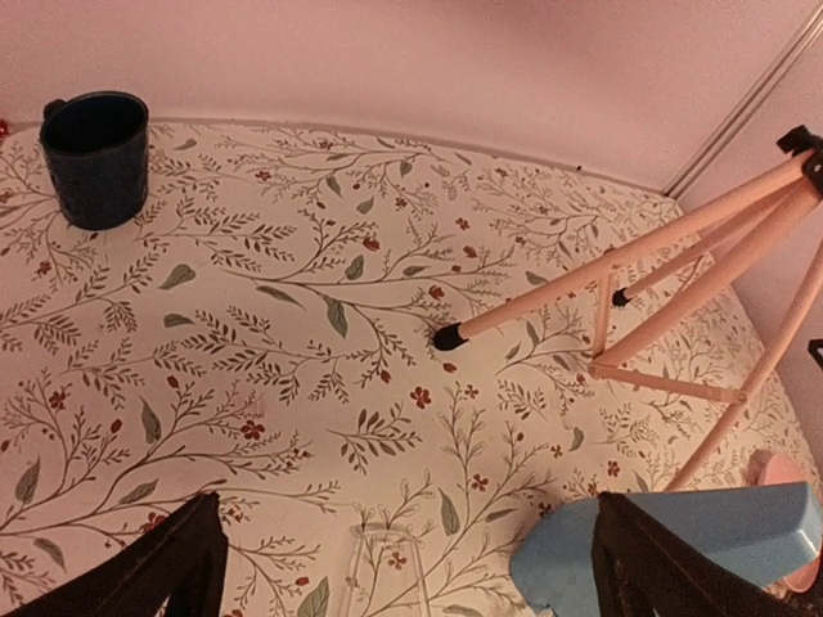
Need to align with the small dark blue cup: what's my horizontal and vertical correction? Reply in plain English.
Correction is 10.6 inches to the left and 3.6 inches up.
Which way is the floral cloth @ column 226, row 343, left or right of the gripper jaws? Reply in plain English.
Going by the photo, left.
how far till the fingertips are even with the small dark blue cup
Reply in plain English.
10.1 inches from the fingertips.
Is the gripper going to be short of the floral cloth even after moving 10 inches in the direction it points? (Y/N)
N
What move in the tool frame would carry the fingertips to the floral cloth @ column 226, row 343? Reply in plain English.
Measured from the fingertips in the gripper frame, the floral cloth @ column 226, row 343 lies 5.1 inches to the left, 2.6 inches down and 7.5 inches forward.
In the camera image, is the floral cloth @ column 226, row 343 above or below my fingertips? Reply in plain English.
The floral cloth @ column 226, row 343 appears above the fingertips in the camera image.
